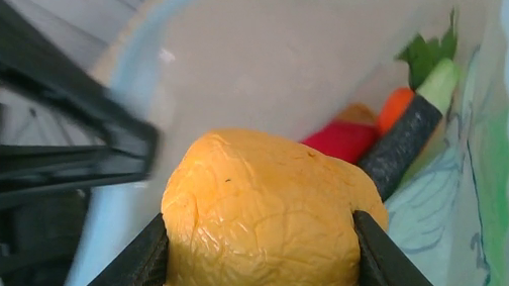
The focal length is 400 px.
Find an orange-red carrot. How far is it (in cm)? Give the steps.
Pixel: (395, 105)
Opposite edges: (379, 129), (407, 88)
Span in pixels = √((407 − 379)² + (129 − 88)²) = 50 px
Physical span ≈ 3.5 cm
Distance = focal length × physical span / span in pixels = 400 × 3.5 / 50 = 28.0 cm
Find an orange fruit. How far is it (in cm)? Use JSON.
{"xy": [260, 211], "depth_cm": 8.0}
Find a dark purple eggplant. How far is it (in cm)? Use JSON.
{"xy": [406, 145], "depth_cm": 24.0}
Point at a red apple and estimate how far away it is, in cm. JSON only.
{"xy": [341, 140], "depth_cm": 26.2}
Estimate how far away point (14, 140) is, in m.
0.611
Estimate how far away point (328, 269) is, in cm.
7.9
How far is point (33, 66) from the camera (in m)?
0.106
